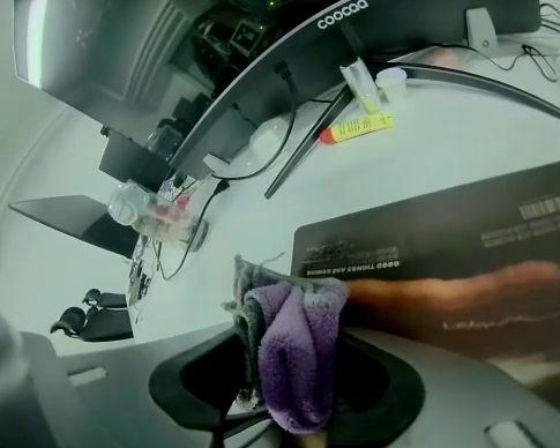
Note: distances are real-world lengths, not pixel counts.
The estimated distance from the spot at <232, 258> to the spot at <333, 174> is 16.3 cm.
The estimated distance from the spot at <283, 280> to the spot at <424, 118> is 19.1 cm.
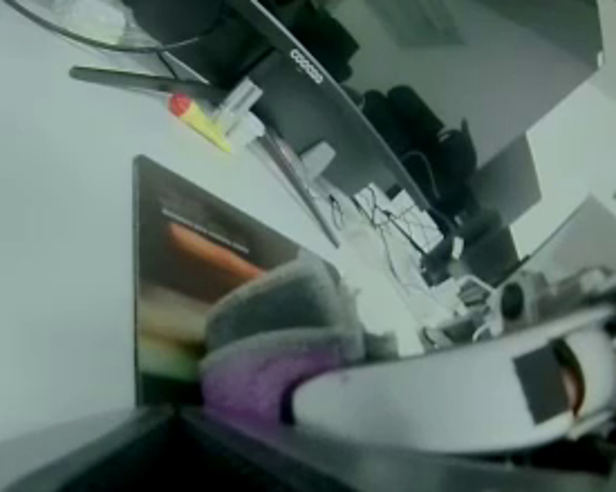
The estimated distance from the spot at <245, 74> to the spot at <234, 14> is 10.4 cm.
The estimated distance from the spot at <72, 144> to the spot at <128, 265> is 7.8 cm.
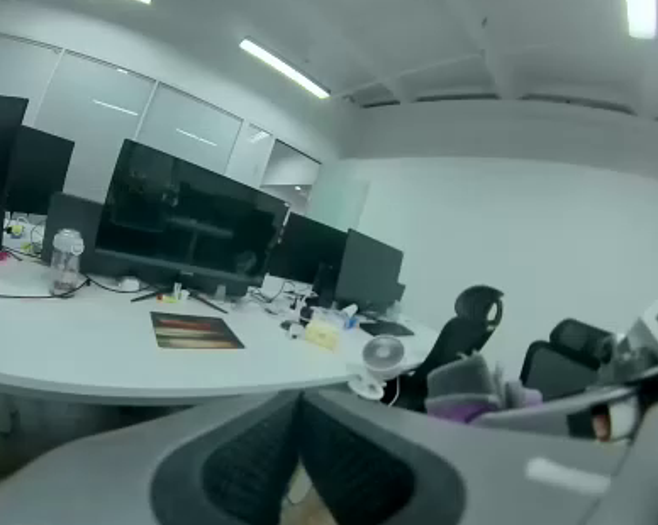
The estimated distance from the spot at <358, 326> to the spot at <324, 231> is 63.3 cm.
The estimated distance from the spot at <340, 200> to the spot at <60, 244> is 391.8 cm.
